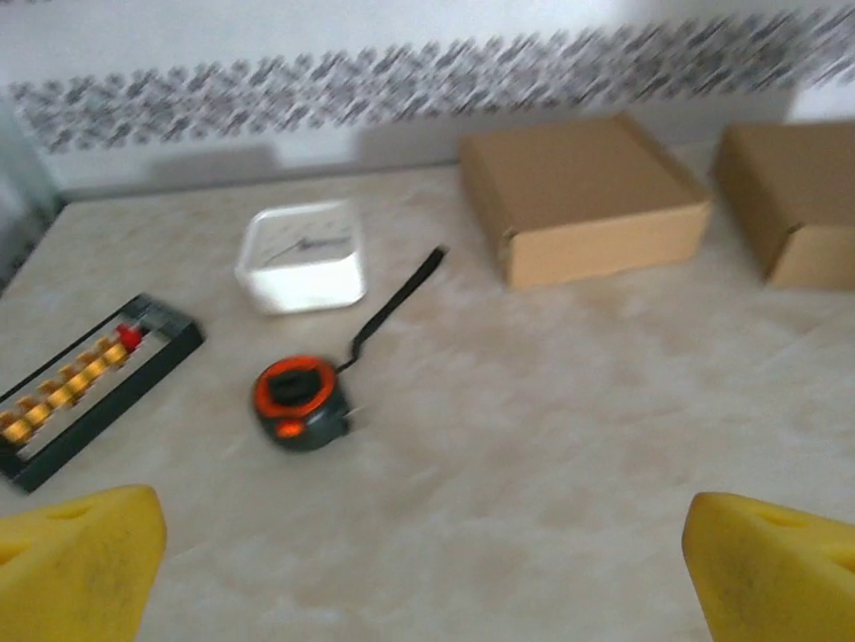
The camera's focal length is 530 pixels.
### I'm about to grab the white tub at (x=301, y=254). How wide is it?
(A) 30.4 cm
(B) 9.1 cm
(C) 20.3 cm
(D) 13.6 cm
B

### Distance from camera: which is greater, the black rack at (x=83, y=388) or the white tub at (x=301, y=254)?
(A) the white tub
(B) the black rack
A

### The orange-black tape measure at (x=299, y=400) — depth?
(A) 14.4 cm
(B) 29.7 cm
B

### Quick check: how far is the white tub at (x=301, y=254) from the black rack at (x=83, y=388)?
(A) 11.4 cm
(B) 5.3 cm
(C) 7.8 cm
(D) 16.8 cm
D

